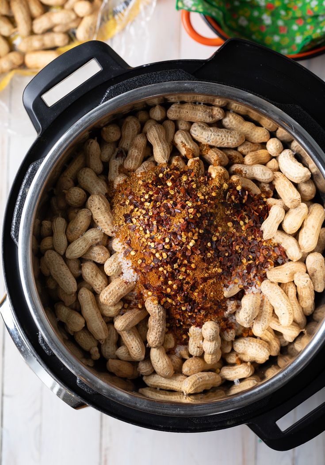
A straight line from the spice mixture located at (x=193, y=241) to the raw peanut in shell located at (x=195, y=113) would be 10 cm long.
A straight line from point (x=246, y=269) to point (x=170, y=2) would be 27 cm long.
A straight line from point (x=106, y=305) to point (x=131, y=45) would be 26 cm long.
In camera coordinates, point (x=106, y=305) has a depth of 53 cm.
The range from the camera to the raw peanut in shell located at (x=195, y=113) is 52 cm.
